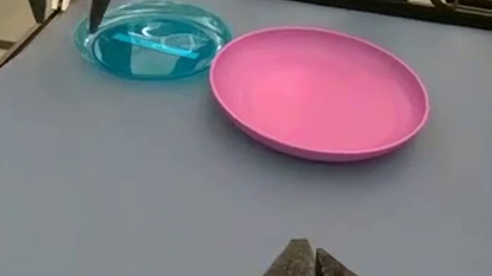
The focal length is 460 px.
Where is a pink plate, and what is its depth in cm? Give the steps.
Position in the image: (320, 94)
Edge pixels: (210, 72), (426, 116)
Size in pixels = sqrt((426 - 210)**2 + (116 - 72)**2) = 220 px
Actual size ~ 19.0 cm
Depth = focal length * actual size / size in pixels = 460 * 19.0 / 220 = 39.7 cm
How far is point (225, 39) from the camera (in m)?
0.467
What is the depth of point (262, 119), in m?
0.381
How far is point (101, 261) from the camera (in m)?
0.275
